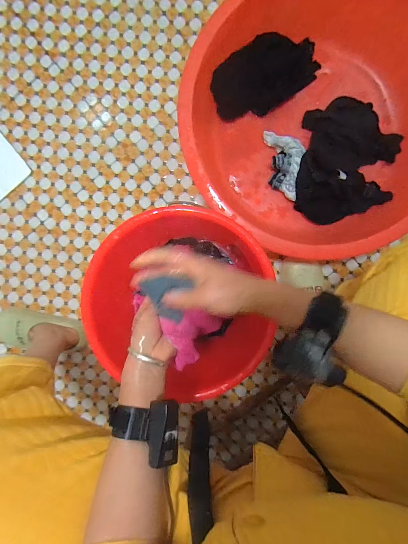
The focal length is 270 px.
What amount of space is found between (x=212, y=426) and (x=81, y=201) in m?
0.674

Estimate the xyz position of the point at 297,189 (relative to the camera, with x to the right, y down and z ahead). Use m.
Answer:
(0.229, -0.203, 0.669)

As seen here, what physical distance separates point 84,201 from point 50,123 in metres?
0.228

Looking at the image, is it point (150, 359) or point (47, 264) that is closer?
point (150, 359)

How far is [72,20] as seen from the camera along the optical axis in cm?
72.5

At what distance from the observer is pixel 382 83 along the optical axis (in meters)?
0.666

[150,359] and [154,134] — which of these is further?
[154,134]

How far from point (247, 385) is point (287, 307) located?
1.742 ft

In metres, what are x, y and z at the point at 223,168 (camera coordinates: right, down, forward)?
(0.050, -0.272, 0.714)

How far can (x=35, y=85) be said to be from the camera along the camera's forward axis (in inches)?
28.81

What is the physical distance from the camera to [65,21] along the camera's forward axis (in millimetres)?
725

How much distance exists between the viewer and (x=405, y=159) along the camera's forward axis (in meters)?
0.657

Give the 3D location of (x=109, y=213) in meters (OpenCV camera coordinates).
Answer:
(-0.253, -0.157, 0.732)

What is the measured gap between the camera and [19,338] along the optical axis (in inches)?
27.27

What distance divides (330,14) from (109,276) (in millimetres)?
798

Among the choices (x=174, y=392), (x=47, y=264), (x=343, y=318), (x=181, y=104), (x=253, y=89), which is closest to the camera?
(x=343, y=318)

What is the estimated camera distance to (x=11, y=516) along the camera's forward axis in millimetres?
305

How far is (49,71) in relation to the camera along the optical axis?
2.393 ft

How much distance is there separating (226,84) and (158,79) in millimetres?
194

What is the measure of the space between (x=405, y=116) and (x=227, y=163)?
43.0cm

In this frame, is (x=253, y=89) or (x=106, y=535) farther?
(x=253, y=89)

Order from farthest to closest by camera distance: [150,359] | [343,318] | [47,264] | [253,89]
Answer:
[47,264] > [253,89] > [150,359] > [343,318]

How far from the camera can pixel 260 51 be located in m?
0.627
